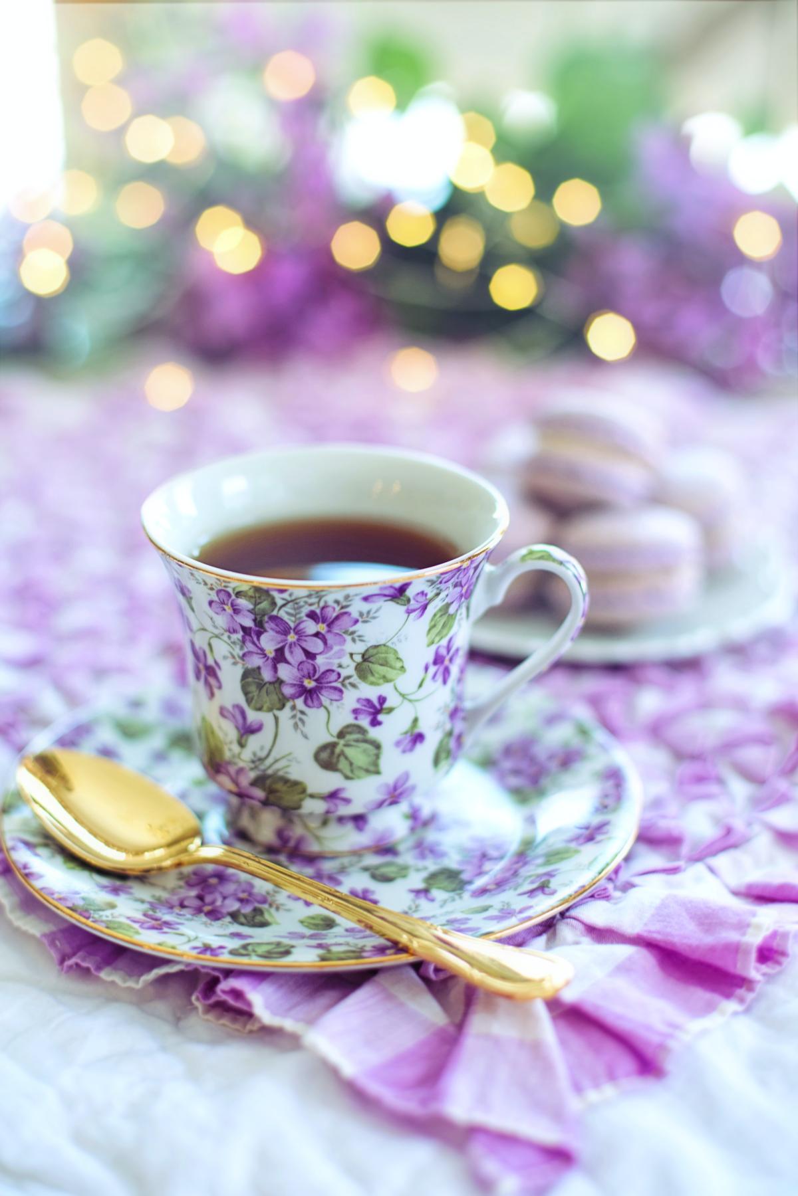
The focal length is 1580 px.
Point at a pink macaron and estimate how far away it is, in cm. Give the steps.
Position in the image: (633, 562)
Edges: (547, 581), (702, 560)
Size in pixels = sqrt((702 - 547)**2 + (581 - 560)**2) = 156 px
Real size ~ 4.8 cm
Depth = focal length * real size / size in pixels = 1580 * 4.8 / 156 = 48.6 cm
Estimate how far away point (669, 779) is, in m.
0.414
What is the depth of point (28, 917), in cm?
35.1
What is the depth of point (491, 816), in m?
0.386
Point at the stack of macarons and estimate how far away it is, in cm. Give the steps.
Position in the image: (626, 506)
Edges: (544, 408), (697, 595)
Size in pixels = sqrt((697 - 544)**2 + (595 - 408)**2) = 242 px
Real size ~ 7.6 cm
Depth = focal length * real size / size in pixels = 1580 * 7.6 / 242 = 49.6 cm
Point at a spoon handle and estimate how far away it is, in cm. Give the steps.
Position in the image: (414, 933)
Edges: (195, 850), (561, 987)
Size in pixels = sqrt((561 - 195)**2 + (987 - 850)**2) = 391 px
Real size ~ 8.0 cm
Depth = focal length * real size / size in pixels = 1580 * 8.0 / 391 = 32.3 cm
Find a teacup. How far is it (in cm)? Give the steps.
Position in the image: (357, 652)
Edges: (317, 853), (364, 448)
Size in pixels = sqrt((364 - 317)**2 + (853 - 448)**2) = 408 px
Real size ~ 9.5 cm
Depth = focal length * real size / size in pixels = 1580 * 9.5 / 408 = 36.8 cm
